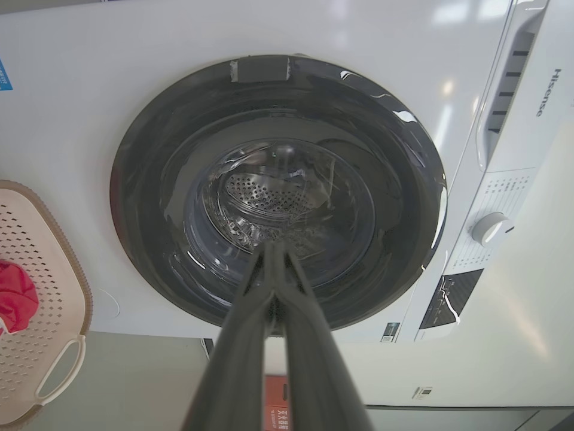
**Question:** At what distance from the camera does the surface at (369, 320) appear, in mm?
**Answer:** about 582 mm

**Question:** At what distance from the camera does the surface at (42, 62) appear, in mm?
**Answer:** about 347 mm

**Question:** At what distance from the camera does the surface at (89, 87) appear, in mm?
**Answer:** about 362 mm

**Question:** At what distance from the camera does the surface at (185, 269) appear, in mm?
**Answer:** about 505 mm

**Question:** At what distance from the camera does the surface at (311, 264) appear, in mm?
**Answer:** about 550 mm

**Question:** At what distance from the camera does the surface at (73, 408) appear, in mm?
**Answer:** about 610 mm

